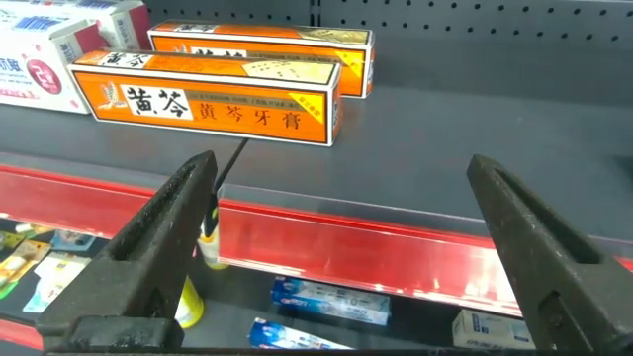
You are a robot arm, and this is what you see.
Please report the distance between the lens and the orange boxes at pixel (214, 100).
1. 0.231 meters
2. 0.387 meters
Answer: 1.
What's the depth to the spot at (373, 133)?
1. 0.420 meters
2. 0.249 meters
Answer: 2.
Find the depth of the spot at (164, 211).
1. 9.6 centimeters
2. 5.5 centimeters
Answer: 1.
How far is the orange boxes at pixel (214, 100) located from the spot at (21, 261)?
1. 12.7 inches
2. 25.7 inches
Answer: 2.
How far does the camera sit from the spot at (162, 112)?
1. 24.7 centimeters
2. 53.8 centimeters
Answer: 1.
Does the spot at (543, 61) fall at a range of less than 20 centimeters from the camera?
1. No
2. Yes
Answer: 1.
